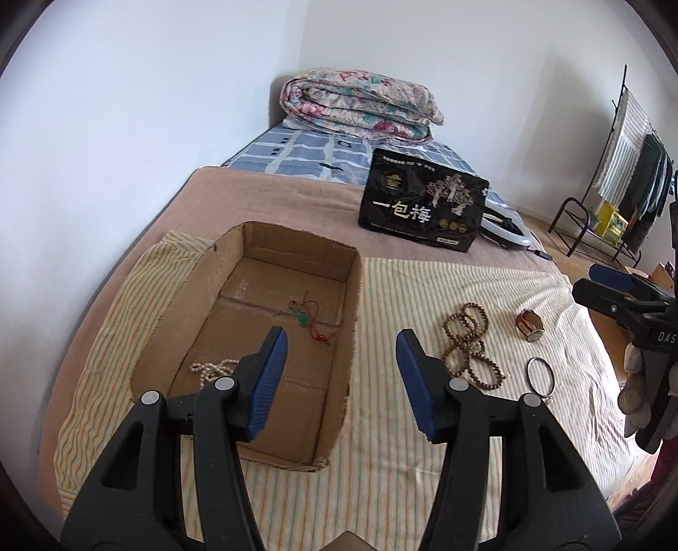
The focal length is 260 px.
[INFO] pixel <410, 73> distance from viewpoint (cm): 121
[INFO] pixel <388, 171> camera depth (cm): 44
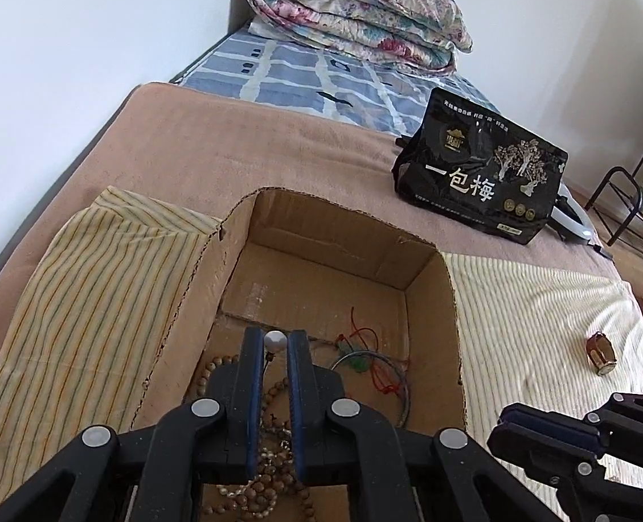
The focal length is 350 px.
[INFO] the cardboard box at <453, 323> distance from viewpoint (cm): 24
[INFO] pixel <339, 278> camera depth (cm): 31
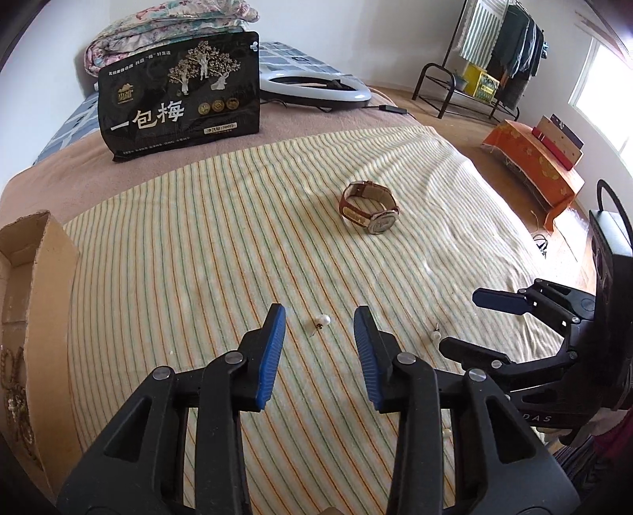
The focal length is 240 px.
[INFO] the pearl earring at <323, 321> distance from viewpoint (cm): 17
[INFO] the black snack bag at <182, 94> camera depth (cm): 24
